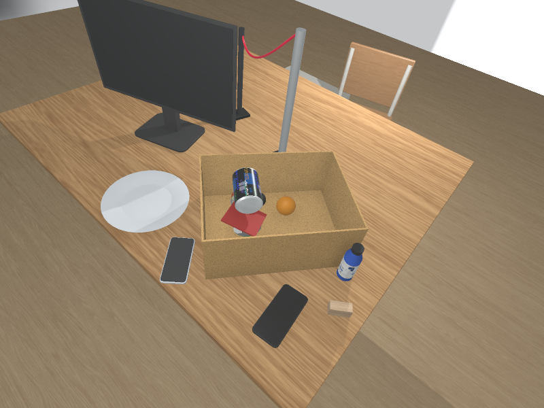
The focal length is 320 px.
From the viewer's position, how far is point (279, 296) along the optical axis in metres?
0.824

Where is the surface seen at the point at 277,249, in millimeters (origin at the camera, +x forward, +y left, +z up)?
(795, -14, -113)

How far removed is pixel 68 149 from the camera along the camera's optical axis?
1.119m

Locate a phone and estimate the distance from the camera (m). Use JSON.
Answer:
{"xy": [177, 261], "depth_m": 0.863}

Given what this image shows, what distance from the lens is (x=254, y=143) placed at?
124.5 centimetres

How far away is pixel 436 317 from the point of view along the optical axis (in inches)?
70.54

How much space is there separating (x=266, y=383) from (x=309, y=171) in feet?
1.986

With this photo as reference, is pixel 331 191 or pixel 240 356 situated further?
pixel 331 191

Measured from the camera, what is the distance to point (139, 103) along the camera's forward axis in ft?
4.417

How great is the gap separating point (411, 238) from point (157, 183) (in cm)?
82.1

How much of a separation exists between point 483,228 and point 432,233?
0.400m

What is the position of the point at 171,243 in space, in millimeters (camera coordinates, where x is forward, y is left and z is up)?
(897, 280, -110)

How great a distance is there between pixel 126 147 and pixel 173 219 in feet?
1.312

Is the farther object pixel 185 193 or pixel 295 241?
pixel 185 193

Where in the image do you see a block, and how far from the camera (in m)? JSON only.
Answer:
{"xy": [340, 309], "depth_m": 0.792}

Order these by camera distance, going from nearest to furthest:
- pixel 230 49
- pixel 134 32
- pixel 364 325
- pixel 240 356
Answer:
pixel 240 356, pixel 230 49, pixel 134 32, pixel 364 325

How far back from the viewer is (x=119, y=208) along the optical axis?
3.161 ft

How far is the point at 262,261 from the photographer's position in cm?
82.4

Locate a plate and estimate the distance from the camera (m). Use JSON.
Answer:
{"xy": [145, 201], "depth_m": 0.993}

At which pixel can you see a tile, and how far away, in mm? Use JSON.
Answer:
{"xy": [244, 220], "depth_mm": 871}

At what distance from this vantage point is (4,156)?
2.283 m
